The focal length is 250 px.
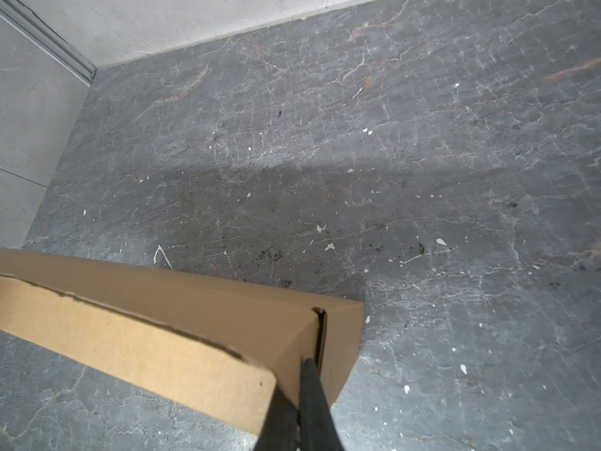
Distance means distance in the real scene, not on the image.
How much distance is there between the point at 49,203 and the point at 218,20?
0.46 m

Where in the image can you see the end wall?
(340, 343)

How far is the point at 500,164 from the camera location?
0.26m

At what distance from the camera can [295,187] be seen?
324mm

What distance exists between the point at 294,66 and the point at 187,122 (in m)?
0.20

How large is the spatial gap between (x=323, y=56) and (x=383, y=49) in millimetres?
85

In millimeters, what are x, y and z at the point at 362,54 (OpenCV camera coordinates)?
(87, -222, 352)

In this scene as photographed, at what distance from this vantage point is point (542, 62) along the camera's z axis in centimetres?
27.1

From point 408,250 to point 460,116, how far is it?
0.514 feet

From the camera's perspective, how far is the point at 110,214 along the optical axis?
0.42 metres

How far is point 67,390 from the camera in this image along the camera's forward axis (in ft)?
1.15

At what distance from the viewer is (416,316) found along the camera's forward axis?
0.24 metres

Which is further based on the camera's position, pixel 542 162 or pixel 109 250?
pixel 109 250

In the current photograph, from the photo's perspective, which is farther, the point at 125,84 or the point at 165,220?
the point at 125,84

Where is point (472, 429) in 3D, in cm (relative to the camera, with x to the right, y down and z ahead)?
(14.2, 15.6, 20.6)

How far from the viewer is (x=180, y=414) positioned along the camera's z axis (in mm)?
288

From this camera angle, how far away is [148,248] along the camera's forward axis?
1.223 ft

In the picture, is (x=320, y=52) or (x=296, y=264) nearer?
(x=296, y=264)
